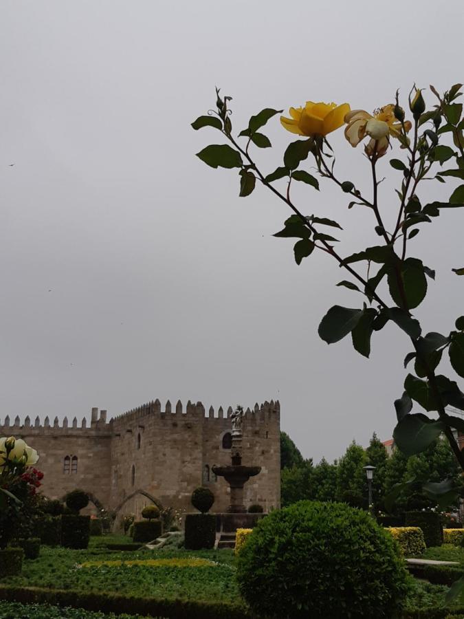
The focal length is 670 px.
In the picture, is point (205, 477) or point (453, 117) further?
point (205, 477)

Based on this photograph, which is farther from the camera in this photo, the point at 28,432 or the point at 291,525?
the point at 28,432

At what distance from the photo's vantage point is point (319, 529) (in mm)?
6410

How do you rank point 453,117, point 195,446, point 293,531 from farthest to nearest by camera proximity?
point 195,446, point 293,531, point 453,117

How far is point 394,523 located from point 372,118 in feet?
66.7

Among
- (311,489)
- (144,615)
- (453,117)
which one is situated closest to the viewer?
(453,117)

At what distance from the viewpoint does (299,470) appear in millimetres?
45125

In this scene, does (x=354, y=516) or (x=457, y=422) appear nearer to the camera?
(x=457, y=422)

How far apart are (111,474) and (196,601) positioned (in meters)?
29.2

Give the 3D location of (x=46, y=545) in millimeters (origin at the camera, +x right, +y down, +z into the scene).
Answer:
(-5084, 6449, 18219)

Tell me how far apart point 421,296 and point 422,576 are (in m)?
12.8

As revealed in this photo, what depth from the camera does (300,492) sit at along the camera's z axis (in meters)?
45.0

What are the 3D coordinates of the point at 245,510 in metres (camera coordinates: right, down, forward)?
(0.44, 6.45, 21.34)

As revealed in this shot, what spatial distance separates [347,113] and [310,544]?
5666 millimetres

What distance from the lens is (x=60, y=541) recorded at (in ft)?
59.7

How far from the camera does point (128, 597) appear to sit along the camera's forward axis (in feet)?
26.3

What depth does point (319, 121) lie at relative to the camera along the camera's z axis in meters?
1.31

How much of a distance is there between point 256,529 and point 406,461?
31.1m

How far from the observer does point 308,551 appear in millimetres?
6277

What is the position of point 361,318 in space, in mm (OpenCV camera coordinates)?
(241, 16, 1231)

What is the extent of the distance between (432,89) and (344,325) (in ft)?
1.75

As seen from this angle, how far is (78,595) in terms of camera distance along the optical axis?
27.0 ft

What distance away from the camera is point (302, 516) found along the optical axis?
6695mm
